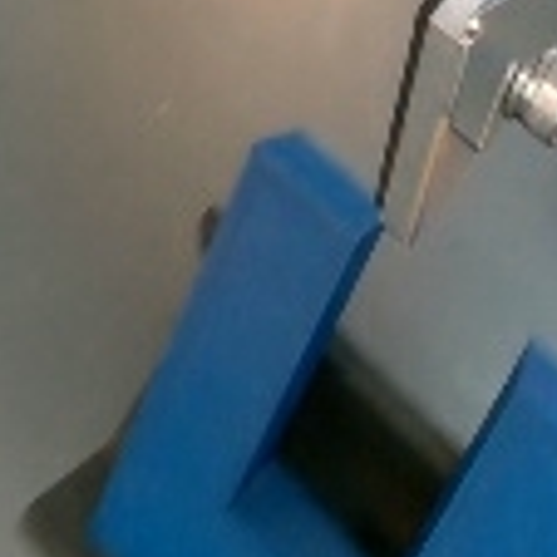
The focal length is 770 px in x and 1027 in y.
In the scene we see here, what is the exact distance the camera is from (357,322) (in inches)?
10.57

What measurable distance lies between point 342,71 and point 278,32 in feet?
0.091

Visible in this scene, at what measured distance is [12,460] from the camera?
25.2cm

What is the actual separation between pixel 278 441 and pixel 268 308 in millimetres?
43

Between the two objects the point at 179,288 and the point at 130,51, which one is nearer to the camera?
the point at 179,288

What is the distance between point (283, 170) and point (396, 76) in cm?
12.9

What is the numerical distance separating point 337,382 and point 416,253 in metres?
0.074

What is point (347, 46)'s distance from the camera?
29.8 centimetres

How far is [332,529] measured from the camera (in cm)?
21.8

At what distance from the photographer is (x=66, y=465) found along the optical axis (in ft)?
0.829

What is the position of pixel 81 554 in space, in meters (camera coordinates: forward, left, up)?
(0.212, 0.054, -0.056)

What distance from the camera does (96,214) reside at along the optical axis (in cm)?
27.6

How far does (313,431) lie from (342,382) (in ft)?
0.050

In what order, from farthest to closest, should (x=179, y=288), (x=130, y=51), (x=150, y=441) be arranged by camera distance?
(x=130, y=51), (x=179, y=288), (x=150, y=441)

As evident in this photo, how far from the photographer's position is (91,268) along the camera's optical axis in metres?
0.271

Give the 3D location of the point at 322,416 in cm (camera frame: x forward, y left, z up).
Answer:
(21.9, -1.2, -2.8)

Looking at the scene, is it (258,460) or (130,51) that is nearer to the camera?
(258,460)

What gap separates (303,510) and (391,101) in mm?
128

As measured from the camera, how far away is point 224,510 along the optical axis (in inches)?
7.80

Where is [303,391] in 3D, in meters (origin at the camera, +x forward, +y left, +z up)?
(0.216, -0.006, -0.023)

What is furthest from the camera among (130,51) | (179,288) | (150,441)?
(130,51)

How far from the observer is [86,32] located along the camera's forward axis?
0.974ft

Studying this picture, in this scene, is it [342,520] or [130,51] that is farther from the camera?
[130,51]
